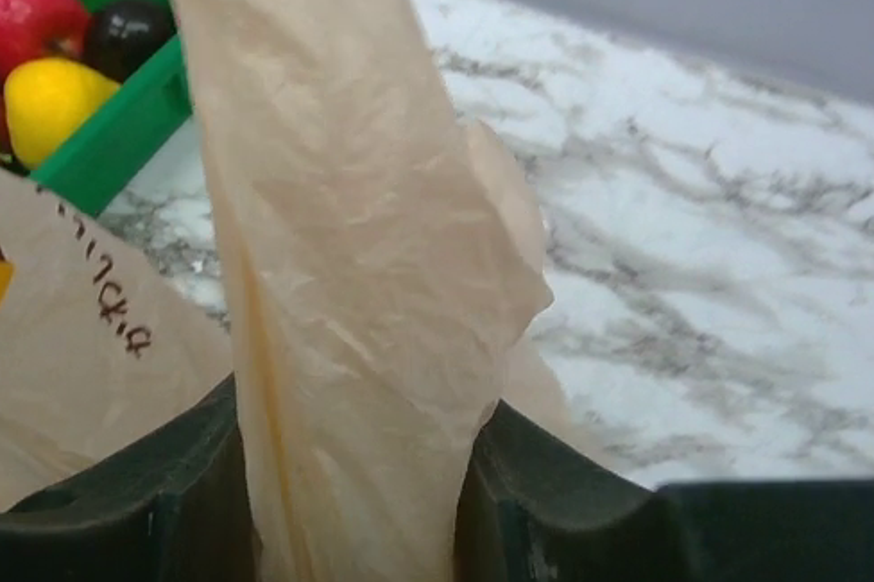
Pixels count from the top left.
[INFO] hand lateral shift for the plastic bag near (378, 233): 5 mm to the right.
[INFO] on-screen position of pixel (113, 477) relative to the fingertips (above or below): Below.
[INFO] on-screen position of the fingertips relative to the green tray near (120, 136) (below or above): Below.
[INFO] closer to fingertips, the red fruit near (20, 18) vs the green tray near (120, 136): The green tray.
